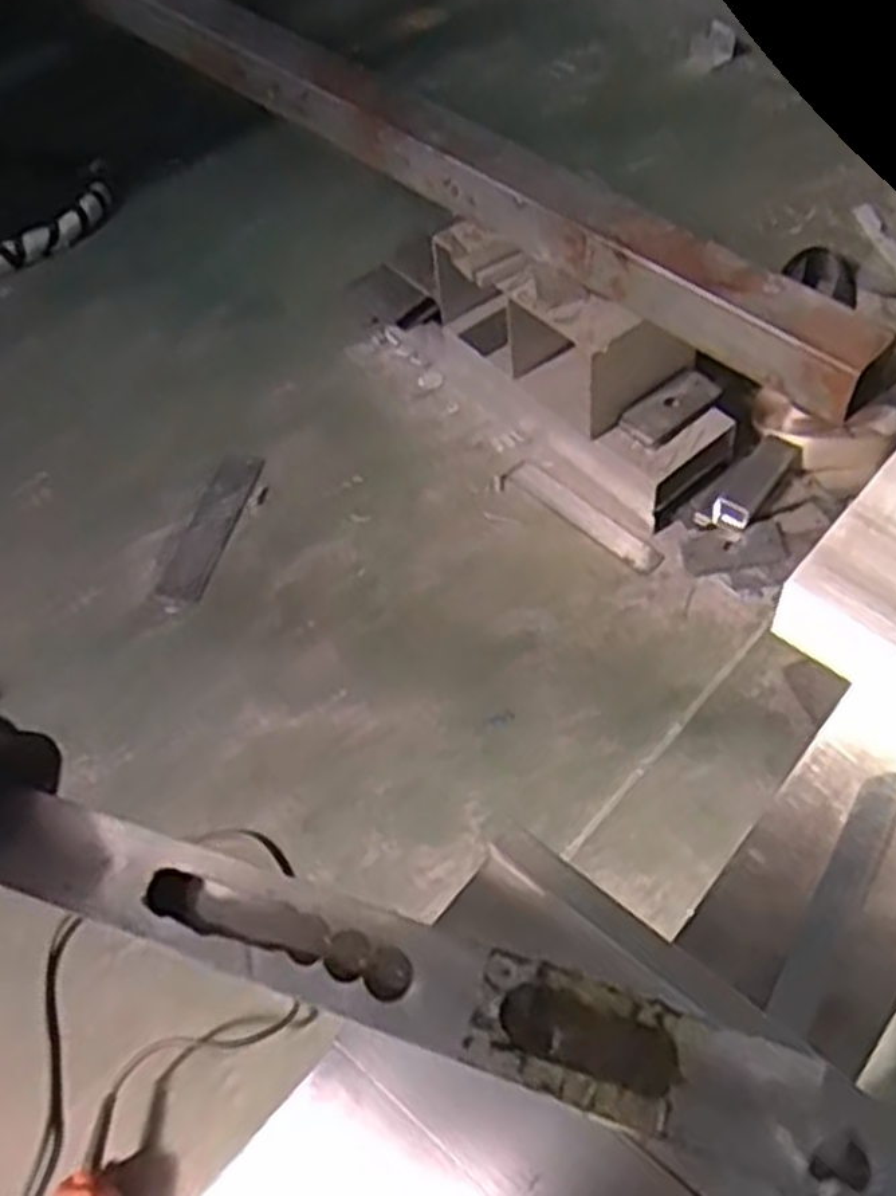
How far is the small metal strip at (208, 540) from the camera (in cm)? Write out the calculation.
Endpoints: (244, 457), (169, 606)
Actual size ~ 21.8 cm
Size in pixels = sqrt((244 - 169)**2 + (606 - 457)**2) = 167 px
Focal length ~ 1050 px
Depth = focal length * actual size / size in pixels = 1050 * 21.8 / 167 = 137.1 cm
